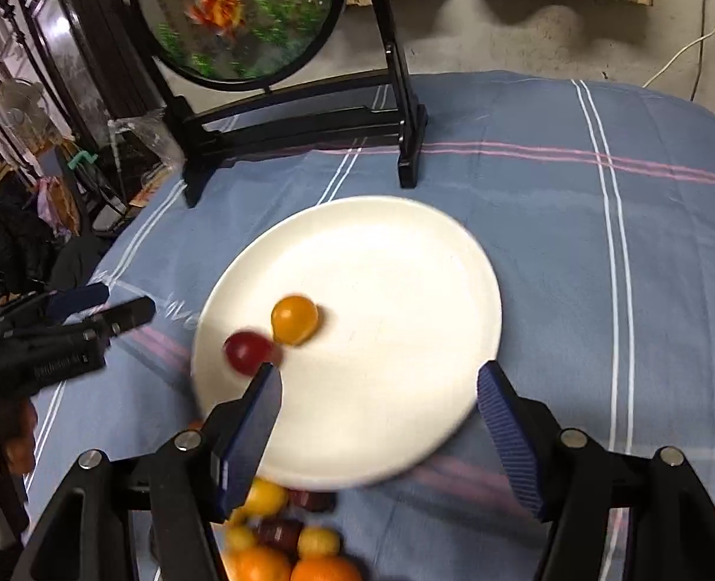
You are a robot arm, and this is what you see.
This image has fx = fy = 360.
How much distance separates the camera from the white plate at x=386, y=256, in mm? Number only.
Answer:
319
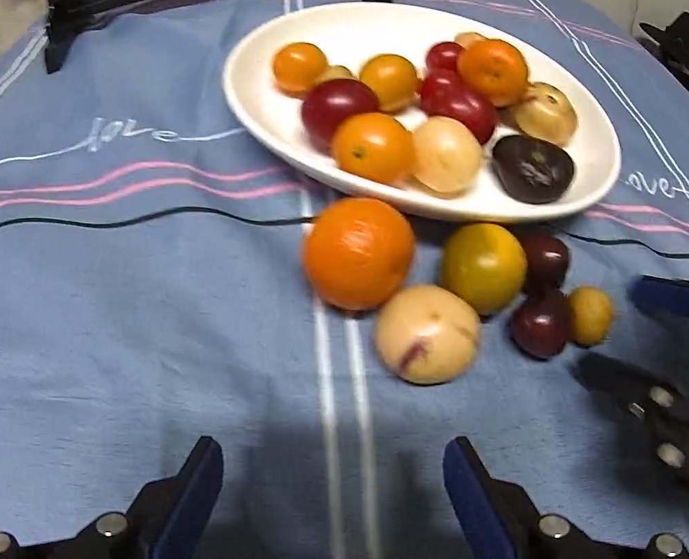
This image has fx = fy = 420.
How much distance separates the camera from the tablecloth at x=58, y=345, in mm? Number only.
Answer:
155
